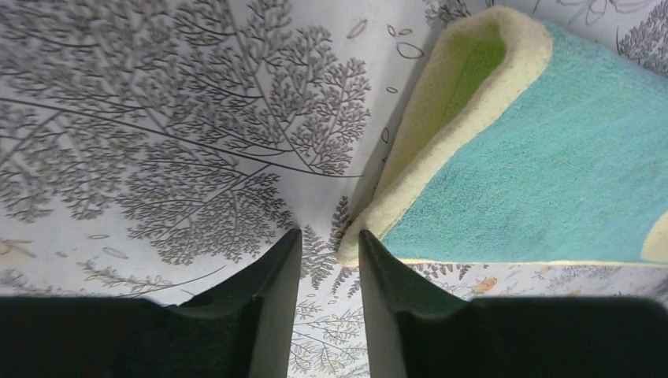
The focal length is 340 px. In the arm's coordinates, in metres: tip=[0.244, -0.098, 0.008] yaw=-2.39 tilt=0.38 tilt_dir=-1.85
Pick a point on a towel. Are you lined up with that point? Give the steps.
Towel: at (525, 176)
Going straight down, the gripper lands at: (325, 227)
Gap right in the picture ≈ 0.099 m
Gap up in the picture ≈ 0.011 m
Picture right, in the arm's axes = (cos(yaw), sin(yaw)) = (cos(-2.39), sin(-2.39)) = (-0.731, -0.683)
Picture up, in the arm's axes = (-sin(yaw), cos(yaw)) = (0.683, -0.731)
Move = gap right × picture right + gap up × picture up = 0.099 × (-0.731, -0.683) + 0.011 × (0.683, -0.731) = (-0.065, -0.076) m
Target = tip + move = (0.244, -0.098) + (-0.065, -0.076) = (0.179, -0.174) m
Distance to move = √((-0.065)² + (-0.076)²) = 0.100 m
Lined up (within 0.02 m)? 0.100 ≥ 0.02, so no
